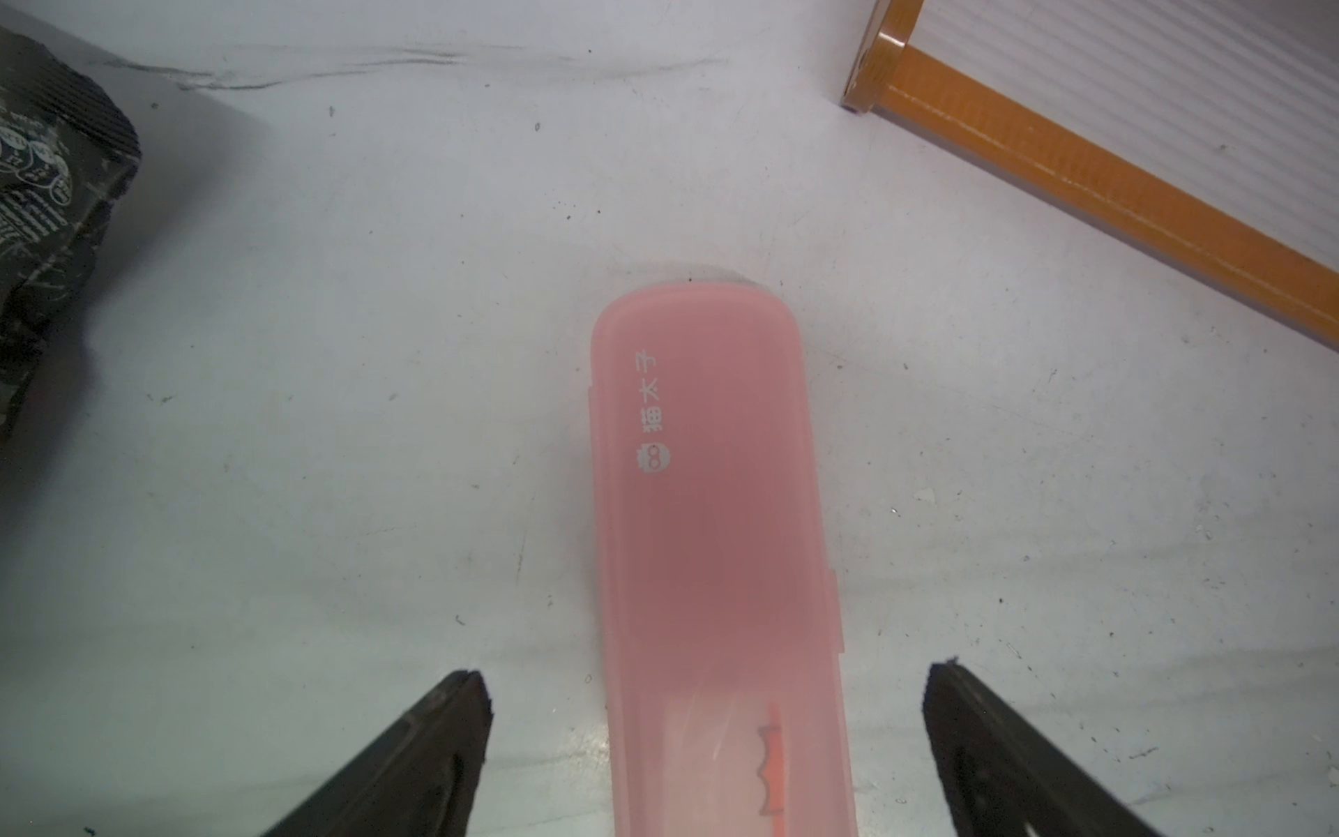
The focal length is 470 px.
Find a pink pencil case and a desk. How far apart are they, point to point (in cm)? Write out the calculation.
Pink pencil case: pixel (710, 544), depth ≈ 15.8 cm
Desk: pixel (362, 434), depth ≈ 15.5 cm
Gap across the image ≈ 12.0 cm
Depth gap = 15.8 - 15.5 = 0.3 cm
Distance = √(gap across the image² + depth gap²) = √(12.0² + 0.3²) = 12.0 cm
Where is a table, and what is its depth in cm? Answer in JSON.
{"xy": [291, 363], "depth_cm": 15.5}
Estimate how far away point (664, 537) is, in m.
0.156
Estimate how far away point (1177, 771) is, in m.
0.180
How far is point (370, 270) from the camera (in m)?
0.162
